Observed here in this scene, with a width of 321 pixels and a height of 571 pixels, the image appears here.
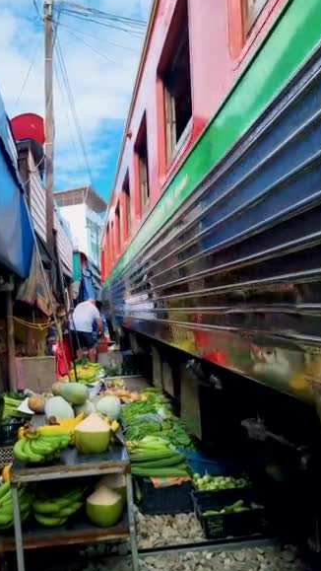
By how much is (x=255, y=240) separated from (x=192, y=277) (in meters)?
0.84

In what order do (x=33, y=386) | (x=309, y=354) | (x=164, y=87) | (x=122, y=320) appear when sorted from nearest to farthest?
1. (x=309, y=354)
2. (x=164, y=87)
3. (x=33, y=386)
4. (x=122, y=320)

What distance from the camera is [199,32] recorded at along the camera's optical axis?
92.7 inches

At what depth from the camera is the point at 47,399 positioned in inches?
107

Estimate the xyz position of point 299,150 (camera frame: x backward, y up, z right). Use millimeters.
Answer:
(-1183, 345, 357)

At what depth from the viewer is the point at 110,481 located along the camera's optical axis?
2.20 m

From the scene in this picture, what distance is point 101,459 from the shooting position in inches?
80.2

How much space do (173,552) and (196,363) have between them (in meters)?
1.06

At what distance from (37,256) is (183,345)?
3407mm

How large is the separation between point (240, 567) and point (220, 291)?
1552 mm

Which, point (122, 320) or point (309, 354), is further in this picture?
point (122, 320)

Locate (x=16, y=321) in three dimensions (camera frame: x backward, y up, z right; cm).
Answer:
(-626, -49, -196)

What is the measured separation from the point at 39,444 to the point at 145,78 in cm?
325

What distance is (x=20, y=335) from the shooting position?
6.45 meters

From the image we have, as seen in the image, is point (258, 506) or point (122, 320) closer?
point (258, 506)

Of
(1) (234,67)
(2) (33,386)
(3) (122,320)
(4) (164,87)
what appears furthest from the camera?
(3) (122,320)

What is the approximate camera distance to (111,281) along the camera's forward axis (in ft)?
26.4

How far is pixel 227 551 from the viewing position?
2554 mm

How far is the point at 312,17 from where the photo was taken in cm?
109

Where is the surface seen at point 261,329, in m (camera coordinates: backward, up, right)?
(-1.45, -0.14, 0.32)

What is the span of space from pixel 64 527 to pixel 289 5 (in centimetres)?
212

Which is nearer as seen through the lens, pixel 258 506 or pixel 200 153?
pixel 200 153

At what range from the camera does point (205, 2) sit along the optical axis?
7.37ft
